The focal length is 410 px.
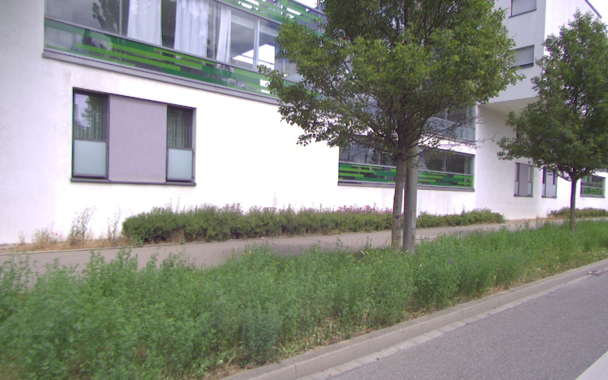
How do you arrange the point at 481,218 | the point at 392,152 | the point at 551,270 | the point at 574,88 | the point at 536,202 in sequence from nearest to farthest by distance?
the point at 392,152 → the point at 551,270 → the point at 574,88 → the point at 481,218 → the point at 536,202

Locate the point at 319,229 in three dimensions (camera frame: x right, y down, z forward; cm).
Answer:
(50, 132, 1423)

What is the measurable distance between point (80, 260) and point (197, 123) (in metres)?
5.96

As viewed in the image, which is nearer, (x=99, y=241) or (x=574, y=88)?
(x=99, y=241)

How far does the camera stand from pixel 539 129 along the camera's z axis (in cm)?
1489

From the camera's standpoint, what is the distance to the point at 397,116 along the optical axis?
768cm

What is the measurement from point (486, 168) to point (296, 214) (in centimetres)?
1734

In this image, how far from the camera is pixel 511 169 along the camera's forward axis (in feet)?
95.0

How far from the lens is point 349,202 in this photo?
17.6 metres

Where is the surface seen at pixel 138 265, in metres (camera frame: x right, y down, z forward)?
(-3.16, 1.37, 7.58)

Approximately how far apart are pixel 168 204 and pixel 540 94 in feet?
41.9

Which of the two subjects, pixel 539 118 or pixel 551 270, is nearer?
pixel 551 270

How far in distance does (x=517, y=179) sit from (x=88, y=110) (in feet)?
91.6

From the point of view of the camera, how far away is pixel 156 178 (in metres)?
11.7

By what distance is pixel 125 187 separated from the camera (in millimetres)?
11000

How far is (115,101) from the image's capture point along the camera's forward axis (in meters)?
10.8

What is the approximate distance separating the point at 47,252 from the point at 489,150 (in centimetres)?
2519

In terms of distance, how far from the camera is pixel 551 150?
15812 millimetres

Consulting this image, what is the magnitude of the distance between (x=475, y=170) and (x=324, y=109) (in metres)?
21.1

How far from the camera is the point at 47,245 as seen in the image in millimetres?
8886

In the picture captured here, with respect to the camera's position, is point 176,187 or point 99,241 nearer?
point 99,241

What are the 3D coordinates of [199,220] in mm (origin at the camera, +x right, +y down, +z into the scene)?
(-2911, 805, 11223)

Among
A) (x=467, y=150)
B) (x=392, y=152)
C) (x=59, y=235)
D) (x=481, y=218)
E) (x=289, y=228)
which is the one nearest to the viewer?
(x=392, y=152)
